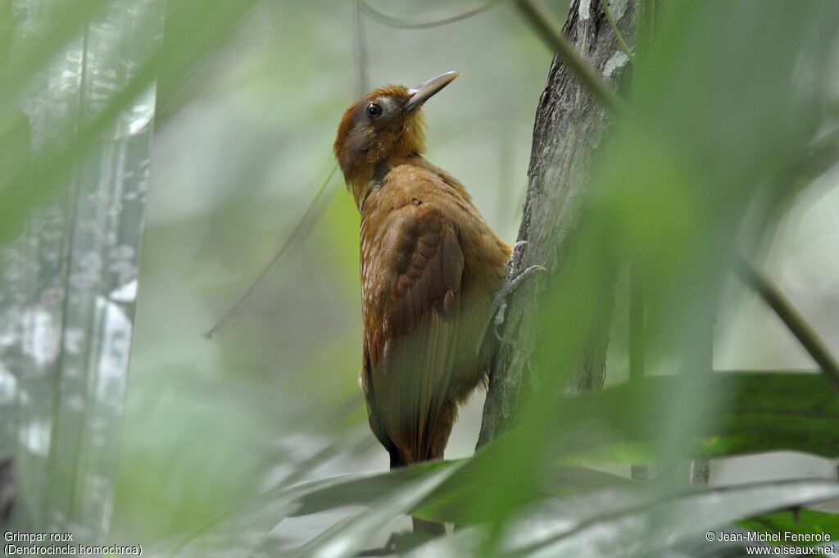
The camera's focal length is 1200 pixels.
Q1. What's the bird's width?
A1. About 5.8 centimetres.

Q2. Give me the longest visible dimension of the bird.
A2. About 18.0 centimetres.

Q3. what is distance of the bird to the camera
A3. About 49.0 centimetres.

